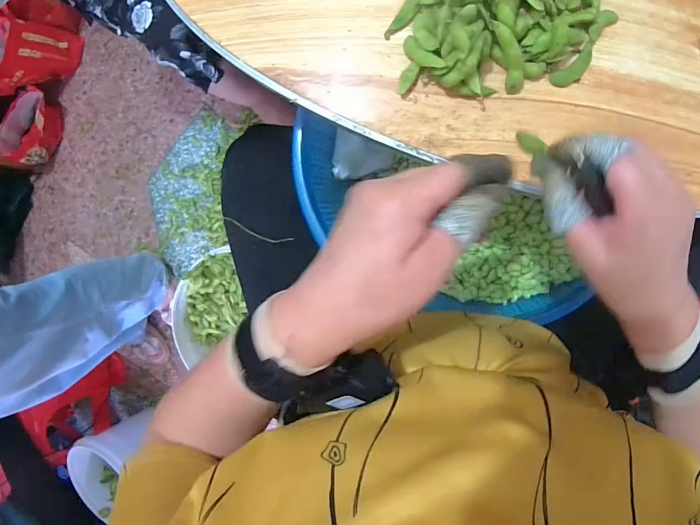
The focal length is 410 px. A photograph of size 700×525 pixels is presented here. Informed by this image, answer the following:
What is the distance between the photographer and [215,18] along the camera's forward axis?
0.310 meters

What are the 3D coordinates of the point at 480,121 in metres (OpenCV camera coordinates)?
(0.095, -0.103, 0.275)

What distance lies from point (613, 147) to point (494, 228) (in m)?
0.299

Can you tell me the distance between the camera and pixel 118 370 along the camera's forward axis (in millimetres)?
1237

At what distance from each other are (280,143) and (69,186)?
124.8 cm

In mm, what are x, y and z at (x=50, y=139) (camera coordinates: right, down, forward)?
(-1179, -447, 1216)

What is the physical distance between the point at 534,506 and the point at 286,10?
0.392 m

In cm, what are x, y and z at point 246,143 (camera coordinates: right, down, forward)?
(-13.6, -15.2, 50.3)

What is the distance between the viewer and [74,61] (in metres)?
1.176

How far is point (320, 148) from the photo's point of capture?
0.475 m

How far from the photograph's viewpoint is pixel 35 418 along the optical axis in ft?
2.916

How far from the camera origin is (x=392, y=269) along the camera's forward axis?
0.197 metres

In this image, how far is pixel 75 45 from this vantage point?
117.6 cm

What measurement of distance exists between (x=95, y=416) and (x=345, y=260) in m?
1.387

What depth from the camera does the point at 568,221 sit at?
197 millimetres

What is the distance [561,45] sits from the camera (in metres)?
0.239
